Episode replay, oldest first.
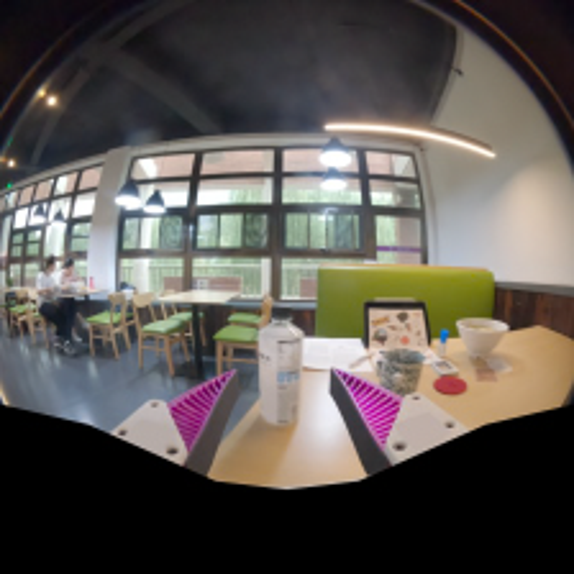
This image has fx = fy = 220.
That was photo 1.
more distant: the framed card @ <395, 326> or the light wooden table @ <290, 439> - the framed card
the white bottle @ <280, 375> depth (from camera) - 0.31 m
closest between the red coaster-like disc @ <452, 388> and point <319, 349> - the red coaster-like disc @ <452, 388>
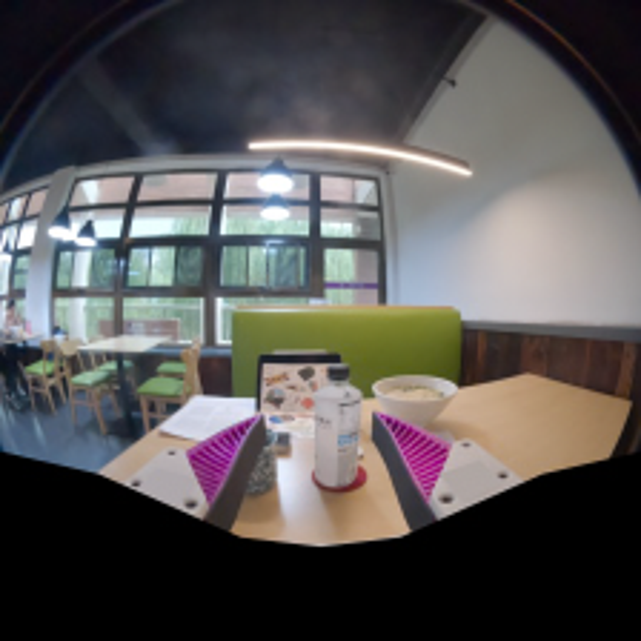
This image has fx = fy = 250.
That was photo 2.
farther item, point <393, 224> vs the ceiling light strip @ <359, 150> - point <393, 224>
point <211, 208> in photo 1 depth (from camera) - 3.13 m
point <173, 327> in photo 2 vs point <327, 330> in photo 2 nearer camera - point <327, 330> in photo 2
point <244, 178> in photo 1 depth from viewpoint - 3.14 m
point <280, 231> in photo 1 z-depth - 3.19 m
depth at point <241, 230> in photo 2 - 2.98 m
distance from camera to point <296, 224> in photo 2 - 3.13 m
